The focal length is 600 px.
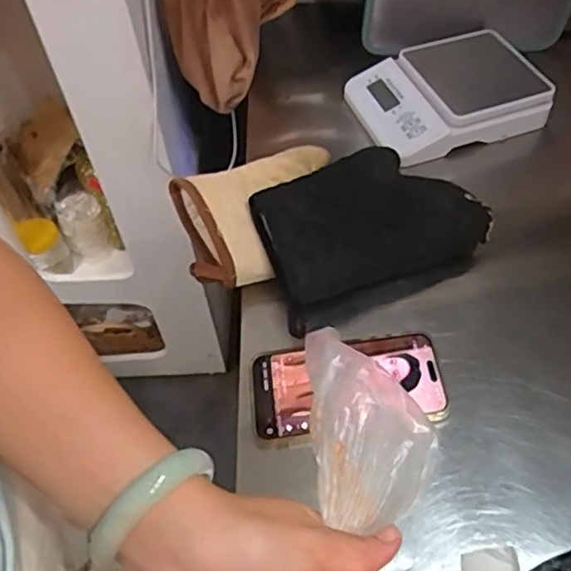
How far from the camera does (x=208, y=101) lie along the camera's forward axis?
82.5 cm

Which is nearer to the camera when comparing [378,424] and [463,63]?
[378,424]

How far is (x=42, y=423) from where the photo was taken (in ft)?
1.01

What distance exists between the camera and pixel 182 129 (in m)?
0.98

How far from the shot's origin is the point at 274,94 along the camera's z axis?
1.05 metres

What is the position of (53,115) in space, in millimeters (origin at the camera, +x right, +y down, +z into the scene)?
(-392, -292, 1045)

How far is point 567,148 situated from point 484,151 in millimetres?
308

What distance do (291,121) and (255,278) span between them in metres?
0.56

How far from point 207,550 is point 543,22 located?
727 mm

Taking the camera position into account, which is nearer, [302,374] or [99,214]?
[302,374]

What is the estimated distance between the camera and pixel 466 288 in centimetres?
115.2

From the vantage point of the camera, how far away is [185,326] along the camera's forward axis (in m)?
1.14

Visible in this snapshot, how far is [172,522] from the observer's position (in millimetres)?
291

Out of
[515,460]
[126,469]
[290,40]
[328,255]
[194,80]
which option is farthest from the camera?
[290,40]

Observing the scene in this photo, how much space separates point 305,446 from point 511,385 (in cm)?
18.6

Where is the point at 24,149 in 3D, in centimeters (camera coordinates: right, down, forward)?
(-44.2, -23.6, 106.1)

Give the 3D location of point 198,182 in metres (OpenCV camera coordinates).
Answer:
(-0.085, -0.102, 0.596)

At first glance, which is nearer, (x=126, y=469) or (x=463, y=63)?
(x=126, y=469)

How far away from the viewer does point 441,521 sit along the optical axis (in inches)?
18.09

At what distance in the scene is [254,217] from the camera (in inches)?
22.80

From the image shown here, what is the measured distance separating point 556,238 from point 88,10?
2.661ft

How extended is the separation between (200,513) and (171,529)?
0.01 meters

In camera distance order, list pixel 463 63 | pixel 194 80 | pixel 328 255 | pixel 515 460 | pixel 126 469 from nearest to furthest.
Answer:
pixel 126 469 < pixel 515 460 < pixel 328 255 < pixel 463 63 < pixel 194 80
